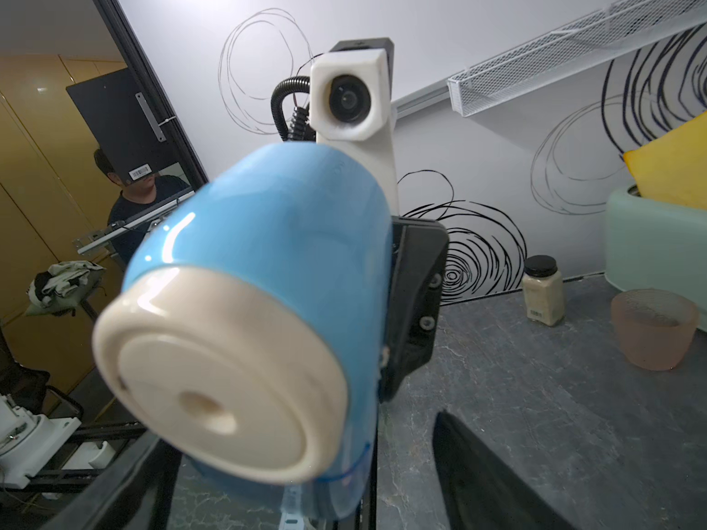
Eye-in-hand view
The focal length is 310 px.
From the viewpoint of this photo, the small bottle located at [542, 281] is 0.48 metres away.
